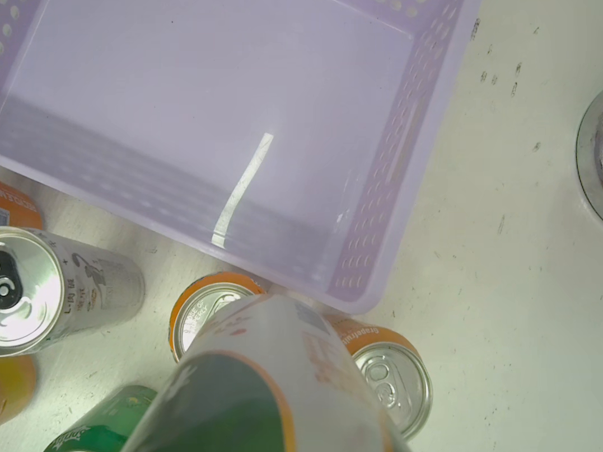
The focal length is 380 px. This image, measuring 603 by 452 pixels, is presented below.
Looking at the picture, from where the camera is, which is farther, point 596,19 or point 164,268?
point 596,19

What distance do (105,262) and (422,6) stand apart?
31.2 cm

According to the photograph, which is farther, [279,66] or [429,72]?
[279,66]

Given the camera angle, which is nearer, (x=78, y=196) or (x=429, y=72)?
(x=78, y=196)

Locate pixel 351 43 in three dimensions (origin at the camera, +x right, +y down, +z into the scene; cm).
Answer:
(4.2, -15.1, 36.3)

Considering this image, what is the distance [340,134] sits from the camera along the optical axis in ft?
1.150

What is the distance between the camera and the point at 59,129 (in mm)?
294

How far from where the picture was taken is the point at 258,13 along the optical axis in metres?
0.346

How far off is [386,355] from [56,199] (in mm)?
274

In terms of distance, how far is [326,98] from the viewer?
352 millimetres

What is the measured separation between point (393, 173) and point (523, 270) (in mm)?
173

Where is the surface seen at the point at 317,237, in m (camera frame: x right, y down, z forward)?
(0.012, 0.011, 0.332)

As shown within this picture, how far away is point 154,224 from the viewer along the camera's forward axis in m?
0.224

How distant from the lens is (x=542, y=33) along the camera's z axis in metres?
0.416

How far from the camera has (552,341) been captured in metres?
0.373

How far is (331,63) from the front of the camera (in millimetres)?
356

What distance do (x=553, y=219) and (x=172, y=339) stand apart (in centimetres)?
36.2
